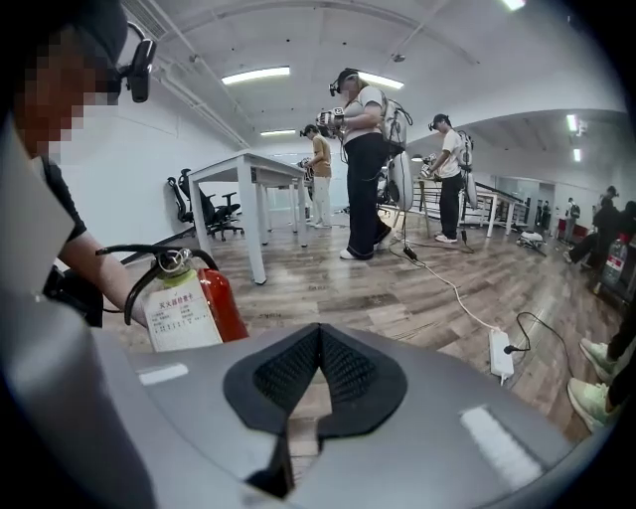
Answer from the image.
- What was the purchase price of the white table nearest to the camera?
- The price of the table cannot be determined from the photo.
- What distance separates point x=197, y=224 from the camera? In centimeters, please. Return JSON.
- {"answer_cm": 87.4}
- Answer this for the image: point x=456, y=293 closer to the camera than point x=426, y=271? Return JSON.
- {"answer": true}
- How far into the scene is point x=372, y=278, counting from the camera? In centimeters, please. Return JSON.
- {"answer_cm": 91.3}
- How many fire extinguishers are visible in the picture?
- There is one fire extinguisher visible.
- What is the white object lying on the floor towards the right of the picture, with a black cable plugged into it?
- It is a power strip.
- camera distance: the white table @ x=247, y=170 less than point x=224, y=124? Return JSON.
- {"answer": true}
